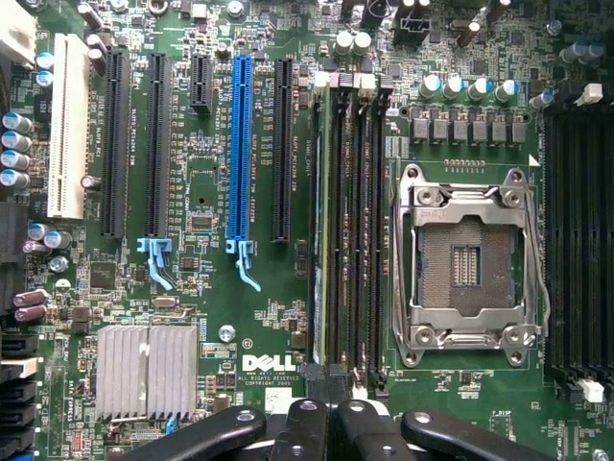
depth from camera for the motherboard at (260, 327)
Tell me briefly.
Estimated at 190 mm.
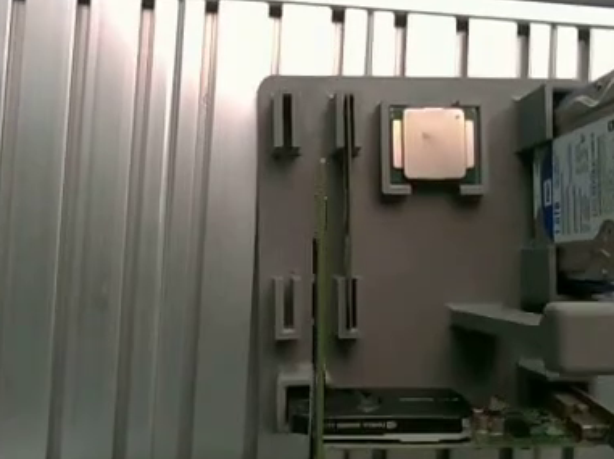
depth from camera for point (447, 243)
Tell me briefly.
Estimated at 388 mm.
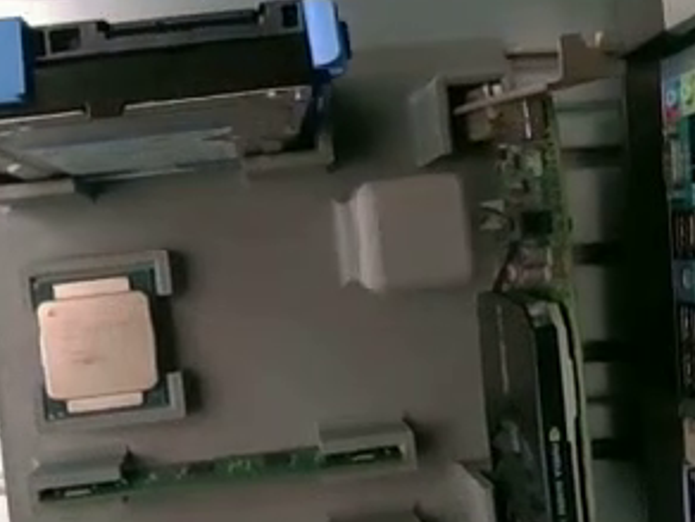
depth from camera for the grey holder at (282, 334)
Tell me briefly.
Estimated at 368 mm.
